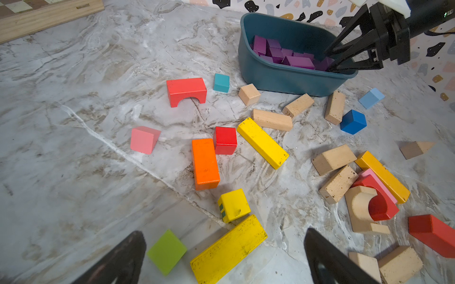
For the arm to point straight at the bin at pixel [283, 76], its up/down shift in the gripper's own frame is 6.2 centimeters up.
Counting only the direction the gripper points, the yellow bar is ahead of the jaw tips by 4.7 centimeters.
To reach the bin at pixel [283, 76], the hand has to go right.
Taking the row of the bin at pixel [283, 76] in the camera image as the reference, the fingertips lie below it.
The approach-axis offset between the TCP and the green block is 4.0 centimeters.
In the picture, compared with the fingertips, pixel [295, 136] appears higher.
